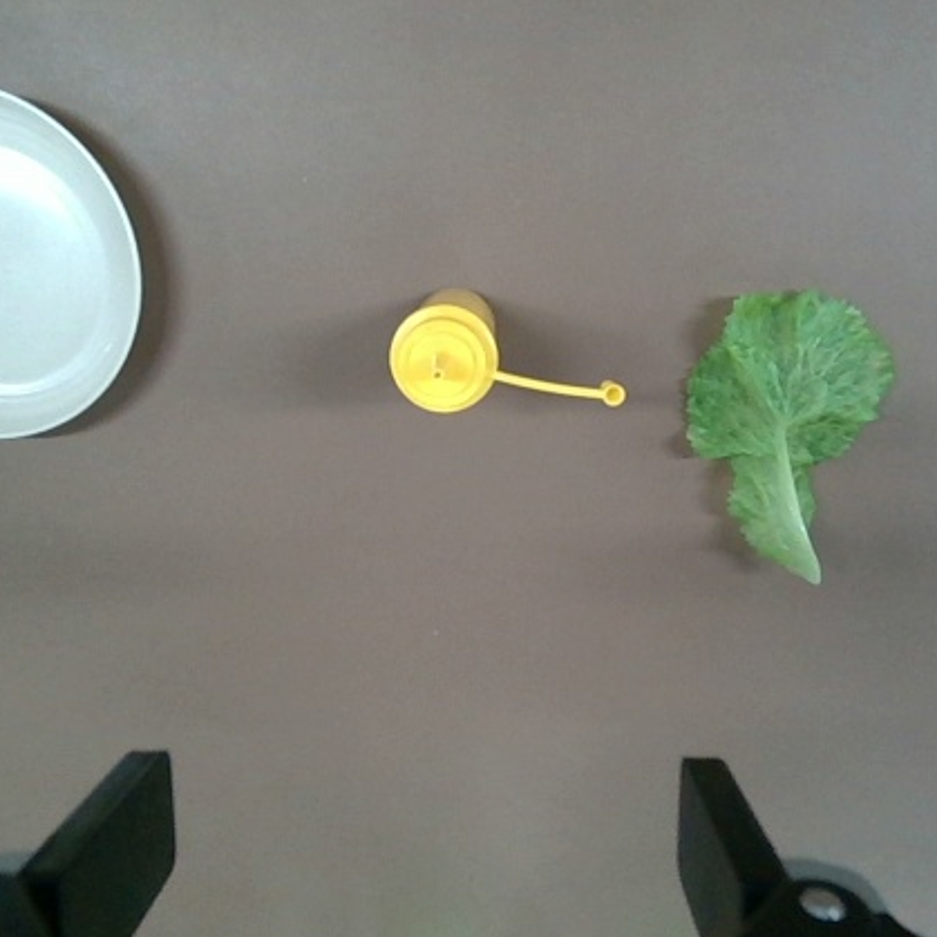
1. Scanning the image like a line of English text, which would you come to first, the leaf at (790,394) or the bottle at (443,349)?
the bottle
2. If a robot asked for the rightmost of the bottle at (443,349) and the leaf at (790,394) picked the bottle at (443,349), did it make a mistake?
yes
